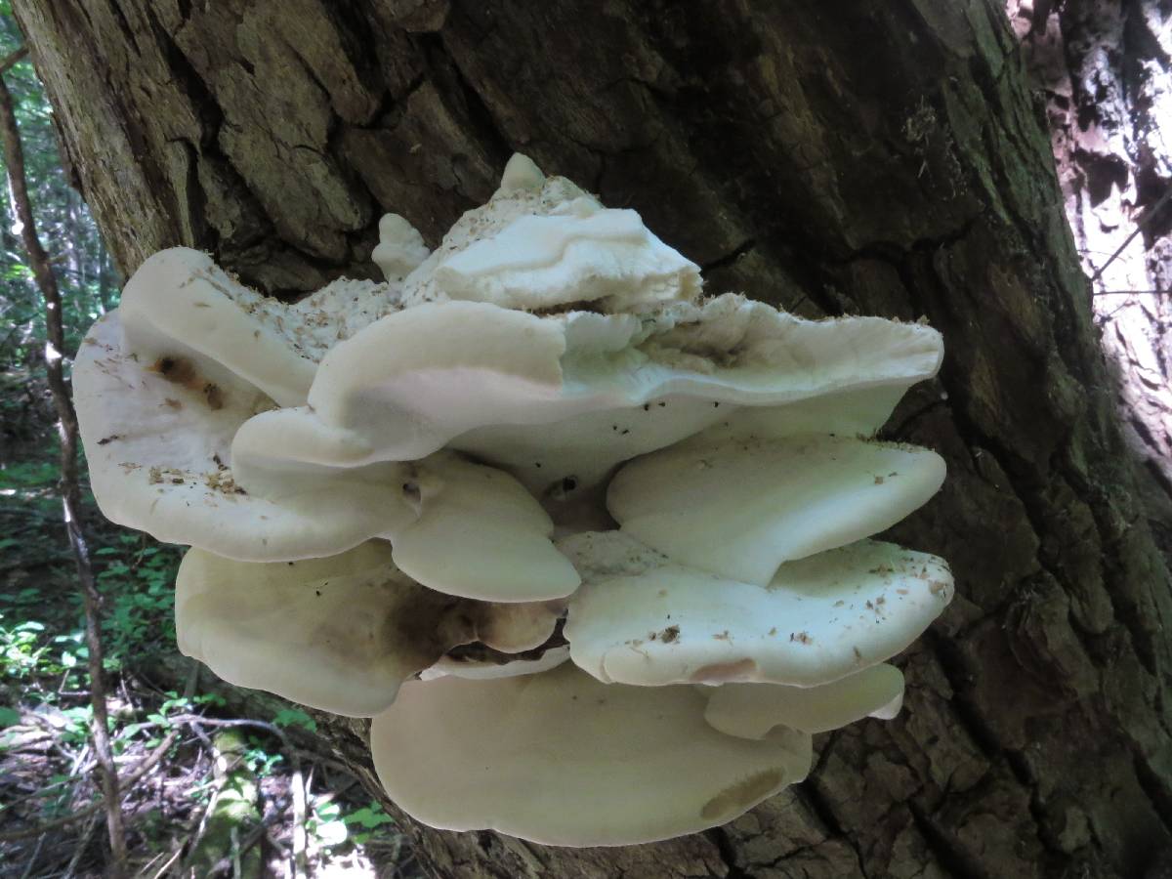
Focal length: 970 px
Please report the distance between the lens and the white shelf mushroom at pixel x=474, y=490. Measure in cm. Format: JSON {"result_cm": 35.9}
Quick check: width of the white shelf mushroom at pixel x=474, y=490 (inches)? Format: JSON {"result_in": 12.8}
